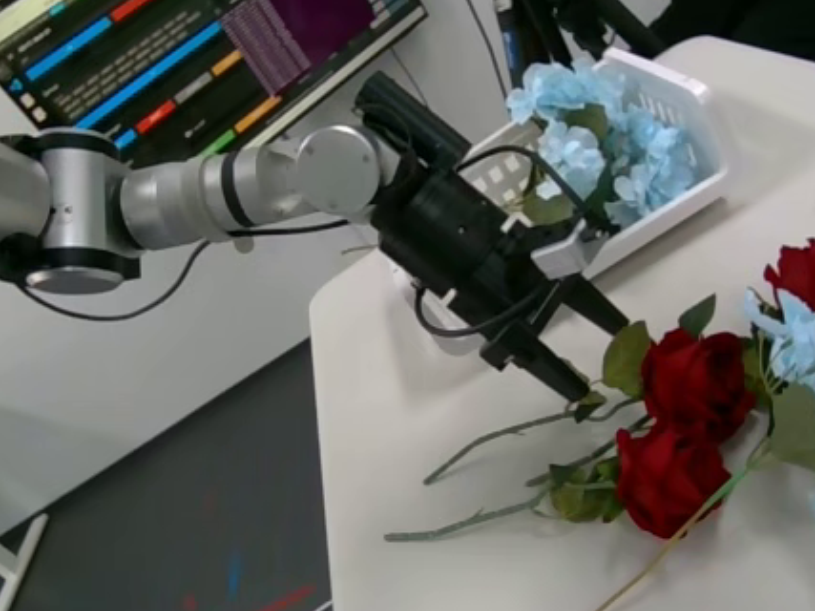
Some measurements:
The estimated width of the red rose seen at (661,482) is 71 mm.
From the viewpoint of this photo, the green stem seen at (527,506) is 602 mm away.
